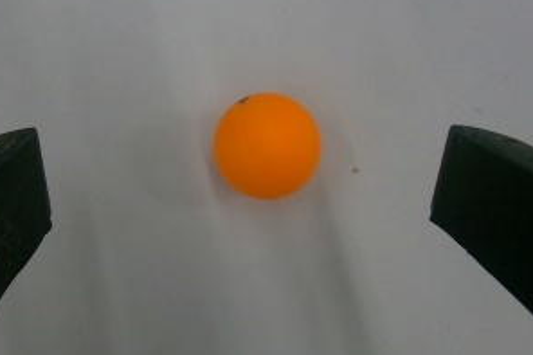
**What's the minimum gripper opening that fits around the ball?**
3.9 cm

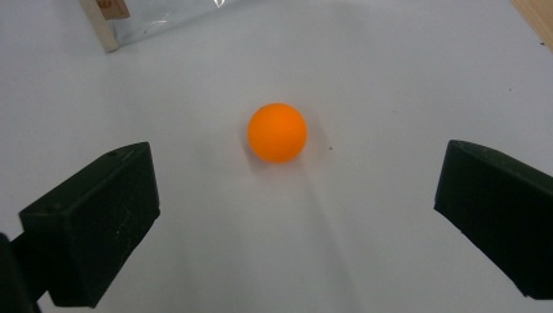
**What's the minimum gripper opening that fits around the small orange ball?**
3.9 cm

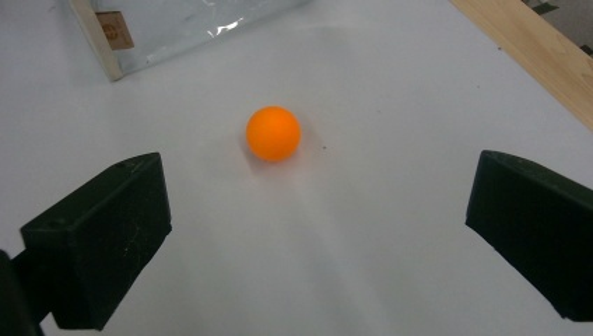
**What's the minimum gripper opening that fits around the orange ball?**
3.9 cm

